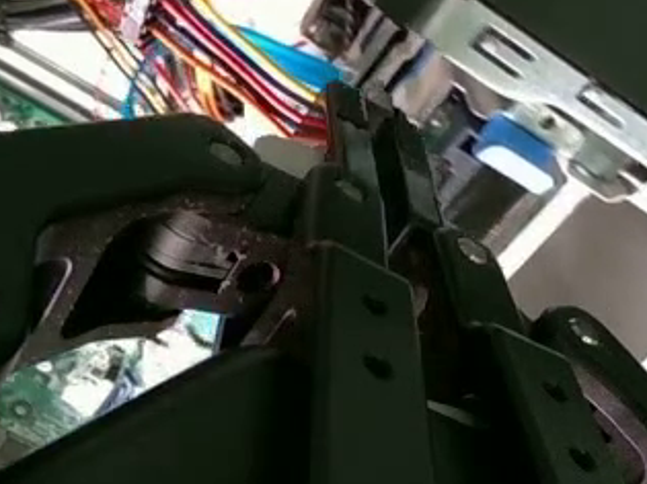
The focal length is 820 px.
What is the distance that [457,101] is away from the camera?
0.603ft

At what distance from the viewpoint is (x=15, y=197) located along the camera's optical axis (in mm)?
85

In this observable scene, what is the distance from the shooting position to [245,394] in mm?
83

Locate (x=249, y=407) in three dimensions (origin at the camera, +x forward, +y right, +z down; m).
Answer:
(0.082, -0.007, 0.016)

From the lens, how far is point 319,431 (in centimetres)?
7.3

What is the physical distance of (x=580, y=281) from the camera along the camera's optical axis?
0.903ft

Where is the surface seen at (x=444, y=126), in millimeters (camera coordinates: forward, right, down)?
(185, 28, -27)

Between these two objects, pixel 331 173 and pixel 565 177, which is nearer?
pixel 331 173

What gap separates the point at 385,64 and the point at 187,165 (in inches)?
5.35

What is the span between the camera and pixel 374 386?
82 millimetres

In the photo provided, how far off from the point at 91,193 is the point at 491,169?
11.1cm

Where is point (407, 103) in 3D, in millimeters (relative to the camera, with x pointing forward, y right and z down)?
(194, 20, -33)

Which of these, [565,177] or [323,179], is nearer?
[323,179]

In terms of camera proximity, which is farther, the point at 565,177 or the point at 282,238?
the point at 565,177

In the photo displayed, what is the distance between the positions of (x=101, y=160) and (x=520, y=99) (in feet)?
0.328

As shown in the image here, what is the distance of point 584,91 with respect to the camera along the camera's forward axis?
15.6 cm

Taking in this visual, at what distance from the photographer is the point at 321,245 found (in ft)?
0.335

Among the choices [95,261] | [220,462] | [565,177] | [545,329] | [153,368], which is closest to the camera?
[220,462]

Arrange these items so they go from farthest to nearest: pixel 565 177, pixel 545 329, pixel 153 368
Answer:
pixel 153 368 > pixel 565 177 > pixel 545 329

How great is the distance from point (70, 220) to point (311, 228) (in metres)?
0.033

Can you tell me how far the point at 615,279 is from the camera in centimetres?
25.5

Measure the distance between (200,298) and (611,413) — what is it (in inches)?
2.30

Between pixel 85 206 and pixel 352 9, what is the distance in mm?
213
